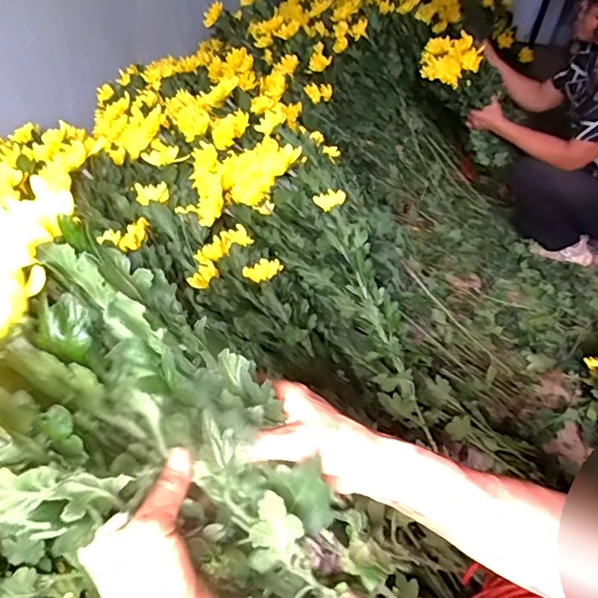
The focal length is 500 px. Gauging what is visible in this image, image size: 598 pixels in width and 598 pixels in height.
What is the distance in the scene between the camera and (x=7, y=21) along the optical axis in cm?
121.5

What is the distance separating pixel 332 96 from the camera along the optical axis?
1.37 meters

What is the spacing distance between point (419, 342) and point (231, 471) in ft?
2.30

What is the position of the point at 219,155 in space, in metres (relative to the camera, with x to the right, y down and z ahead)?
(-0.155, -0.280, 0.943)

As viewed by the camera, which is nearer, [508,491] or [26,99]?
[508,491]

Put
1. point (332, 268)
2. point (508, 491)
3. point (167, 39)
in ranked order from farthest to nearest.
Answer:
point (167, 39) → point (332, 268) → point (508, 491)

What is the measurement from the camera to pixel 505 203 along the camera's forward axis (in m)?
1.82

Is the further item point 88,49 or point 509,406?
point 88,49

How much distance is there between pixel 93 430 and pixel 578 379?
1186 millimetres

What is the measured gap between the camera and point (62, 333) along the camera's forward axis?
30.5 centimetres

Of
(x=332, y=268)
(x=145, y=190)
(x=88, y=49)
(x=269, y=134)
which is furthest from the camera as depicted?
(x=88, y=49)

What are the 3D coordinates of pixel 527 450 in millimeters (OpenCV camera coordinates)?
(446, 293, 999)

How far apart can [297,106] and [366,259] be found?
0.56 metres

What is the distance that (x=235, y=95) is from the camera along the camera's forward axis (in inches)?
42.02

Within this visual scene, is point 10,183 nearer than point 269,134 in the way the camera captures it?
Yes

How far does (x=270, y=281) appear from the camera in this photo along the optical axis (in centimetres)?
79.8

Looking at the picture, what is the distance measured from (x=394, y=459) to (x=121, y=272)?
24.7 cm

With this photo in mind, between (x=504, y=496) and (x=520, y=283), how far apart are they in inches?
46.89

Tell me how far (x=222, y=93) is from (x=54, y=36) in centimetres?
71.1

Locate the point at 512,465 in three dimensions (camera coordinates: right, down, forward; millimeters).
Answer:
(402, 311, 965)

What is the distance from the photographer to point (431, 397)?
0.96 metres

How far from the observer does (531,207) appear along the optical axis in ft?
4.87

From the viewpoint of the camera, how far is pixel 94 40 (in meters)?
1.48
